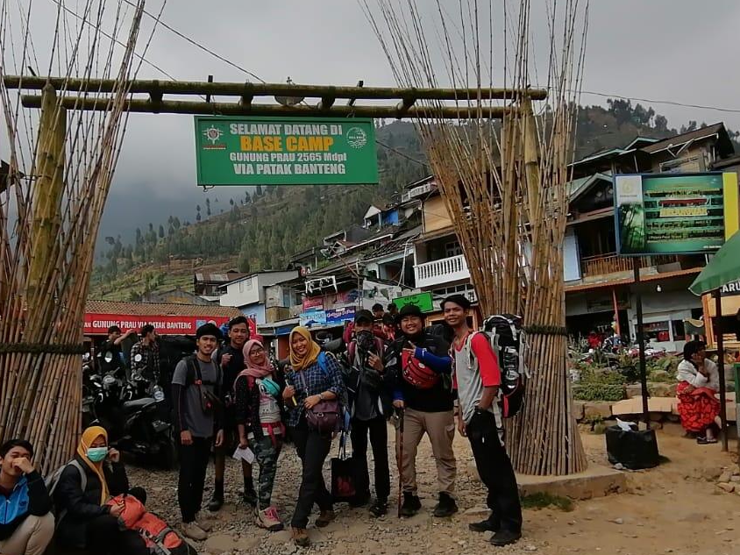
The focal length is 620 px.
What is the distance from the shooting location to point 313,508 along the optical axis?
494 centimetres

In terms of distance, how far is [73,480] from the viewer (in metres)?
3.58

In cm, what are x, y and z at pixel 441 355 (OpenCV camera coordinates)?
(51, 58, 459)

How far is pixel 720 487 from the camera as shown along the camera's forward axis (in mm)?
5511

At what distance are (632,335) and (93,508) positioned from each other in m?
21.2

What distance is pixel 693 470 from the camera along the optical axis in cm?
605

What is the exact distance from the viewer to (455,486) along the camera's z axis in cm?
567

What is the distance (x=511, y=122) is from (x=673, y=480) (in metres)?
3.52

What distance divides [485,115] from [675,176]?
2.78 metres

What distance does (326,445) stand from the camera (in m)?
4.32

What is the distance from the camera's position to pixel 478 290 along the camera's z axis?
18.1 ft

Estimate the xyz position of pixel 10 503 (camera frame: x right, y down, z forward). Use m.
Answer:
(-2.08, 1.31, 3.28)

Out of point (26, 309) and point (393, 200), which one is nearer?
point (26, 309)

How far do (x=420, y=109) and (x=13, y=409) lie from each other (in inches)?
165

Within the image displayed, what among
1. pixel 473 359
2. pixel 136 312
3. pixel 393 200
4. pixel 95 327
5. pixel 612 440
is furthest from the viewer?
pixel 393 200

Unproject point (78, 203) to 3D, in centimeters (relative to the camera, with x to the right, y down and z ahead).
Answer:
(-208, -53, 423)

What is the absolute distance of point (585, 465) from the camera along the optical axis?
5.44 m

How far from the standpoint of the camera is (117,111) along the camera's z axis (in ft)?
14.5

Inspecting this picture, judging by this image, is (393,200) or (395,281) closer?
(395,281)

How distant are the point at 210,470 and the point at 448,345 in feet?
11.4

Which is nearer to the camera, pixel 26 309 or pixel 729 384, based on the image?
pixel 26 309

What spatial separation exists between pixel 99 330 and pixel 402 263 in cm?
1517

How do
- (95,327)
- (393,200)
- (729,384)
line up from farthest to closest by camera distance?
1. (393,200)
2. (95,327)
3. (729,384)
